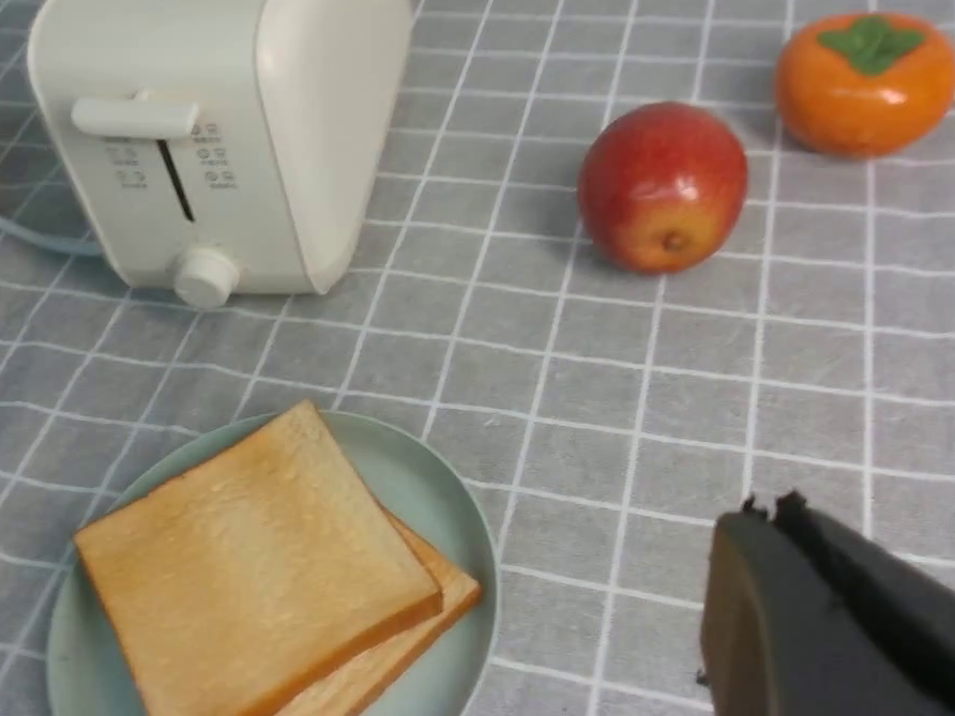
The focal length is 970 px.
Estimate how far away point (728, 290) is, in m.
0.49
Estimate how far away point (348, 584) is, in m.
0.37
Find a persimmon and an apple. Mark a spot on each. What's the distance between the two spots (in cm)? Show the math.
Persimmon: at (867, 66), depth ≈ 48.9 cm
Apple: at (663, 173), depth ≈ 44.9 cm
Gap in the image plane ≈ 12.8 cm
Depth gap = 48.9 - 44.9 = 4.0 cm
Straight-line distance = √(gap in the image plane² + depth gap²) = √(12.8² + 4.0²) = 13.4 cm
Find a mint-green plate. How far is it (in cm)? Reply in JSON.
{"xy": [415, 484], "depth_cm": 43.2}
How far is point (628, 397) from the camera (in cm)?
45.9
